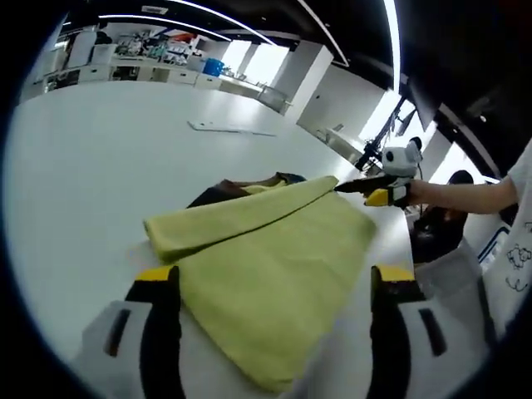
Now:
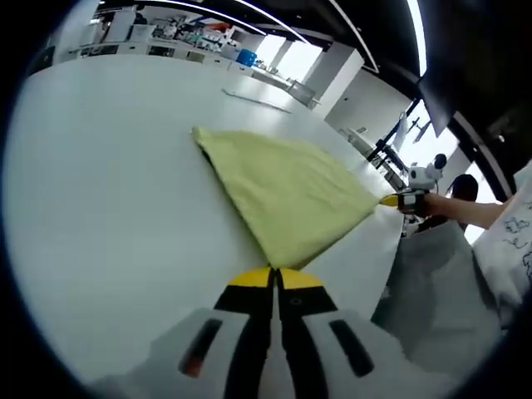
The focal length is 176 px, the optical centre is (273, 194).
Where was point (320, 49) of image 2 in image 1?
[287, 49]
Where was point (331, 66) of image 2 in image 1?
[300, 65]
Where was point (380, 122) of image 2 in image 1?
[356, 116]
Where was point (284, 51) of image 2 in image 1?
[250, 55]
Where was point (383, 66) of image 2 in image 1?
[354, 60]
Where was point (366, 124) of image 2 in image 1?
[343, 120]
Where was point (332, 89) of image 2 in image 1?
[303, 89]
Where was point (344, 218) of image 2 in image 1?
hidden
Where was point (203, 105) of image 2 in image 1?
[161, 170]
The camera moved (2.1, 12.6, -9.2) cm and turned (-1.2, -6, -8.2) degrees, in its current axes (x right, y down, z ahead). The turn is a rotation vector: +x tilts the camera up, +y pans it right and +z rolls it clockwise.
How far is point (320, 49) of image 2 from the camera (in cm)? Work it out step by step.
Same point in image 1: (287, 49)
Lens distortion: too large to triangulate
Estimated depth ≈ 415.1 cm
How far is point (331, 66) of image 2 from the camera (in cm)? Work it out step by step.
Same point in image 1: (300, 65)
Lens distortion: too large to triangulate
Estimated depth ≈ 354.4 cm
